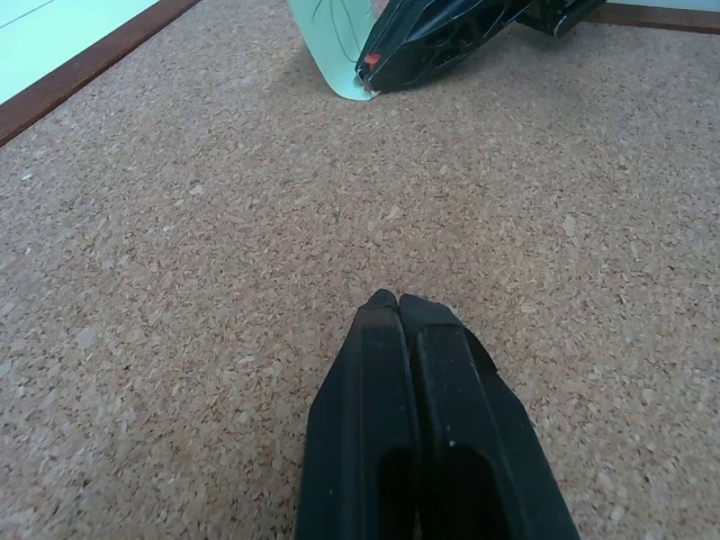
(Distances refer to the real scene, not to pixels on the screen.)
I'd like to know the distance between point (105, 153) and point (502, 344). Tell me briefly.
~14.3 centimeters
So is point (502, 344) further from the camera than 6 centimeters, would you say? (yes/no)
yes
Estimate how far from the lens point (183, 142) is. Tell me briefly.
Close to 15.6 centimeters.
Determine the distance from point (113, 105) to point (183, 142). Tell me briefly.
Around 4.3 centimeters.
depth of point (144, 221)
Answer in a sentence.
The camera is 13.2 centimeters from point (144, 221).
